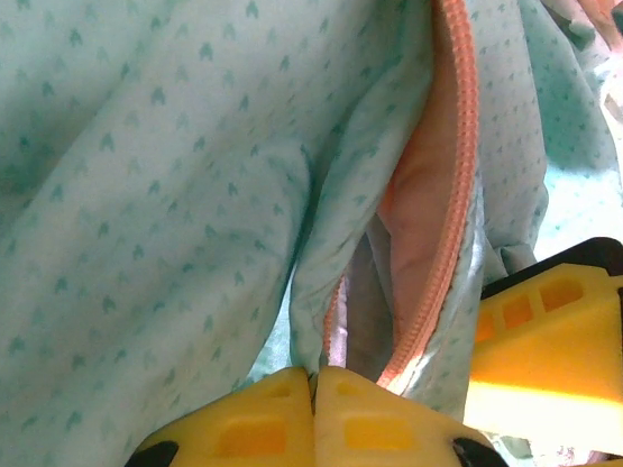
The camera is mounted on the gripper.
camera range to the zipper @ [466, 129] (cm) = 10.2
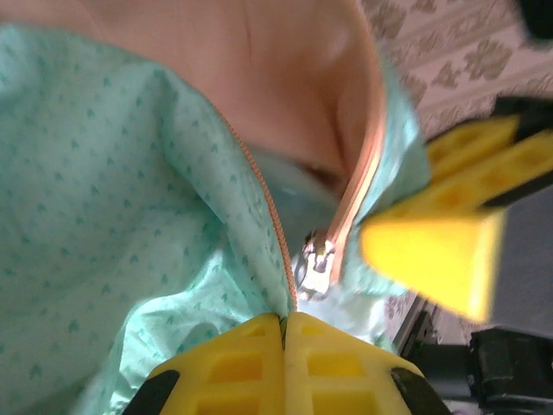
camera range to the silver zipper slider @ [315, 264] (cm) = 10.6
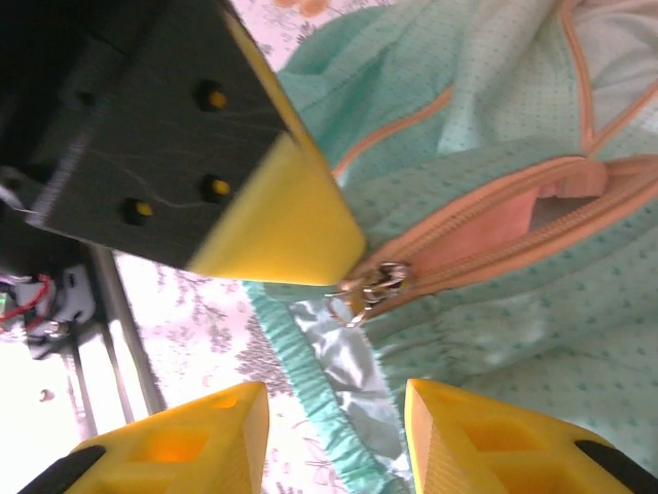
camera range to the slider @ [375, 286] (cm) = 10.5
